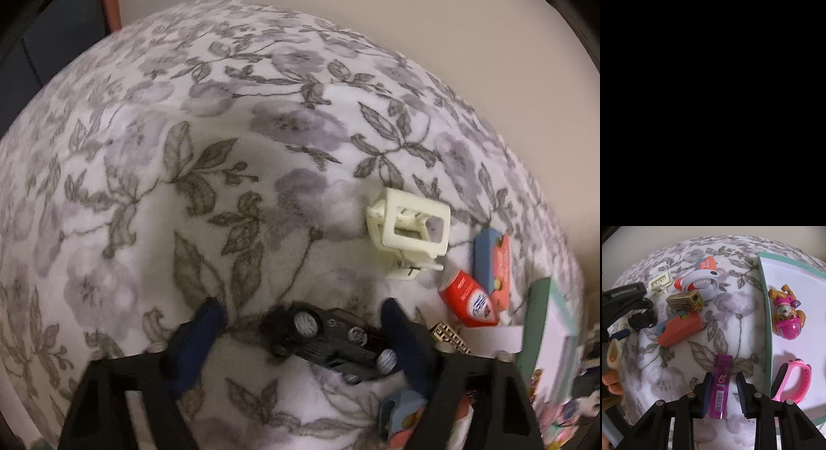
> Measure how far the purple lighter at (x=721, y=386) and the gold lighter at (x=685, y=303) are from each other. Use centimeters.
10.4
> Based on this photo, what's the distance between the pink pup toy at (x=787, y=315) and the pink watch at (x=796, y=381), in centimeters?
8.3
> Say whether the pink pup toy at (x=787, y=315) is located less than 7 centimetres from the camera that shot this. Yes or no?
no
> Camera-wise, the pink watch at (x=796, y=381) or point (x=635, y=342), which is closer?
pink watch at (x=796, y=381)
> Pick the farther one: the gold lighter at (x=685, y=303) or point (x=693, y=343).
point (x=693, y=343)
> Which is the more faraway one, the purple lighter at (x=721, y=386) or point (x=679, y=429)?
purple lighter at (x=721, y=386)
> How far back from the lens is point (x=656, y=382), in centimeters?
13.7
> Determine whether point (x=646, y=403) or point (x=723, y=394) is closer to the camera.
point (x=723, y=394)
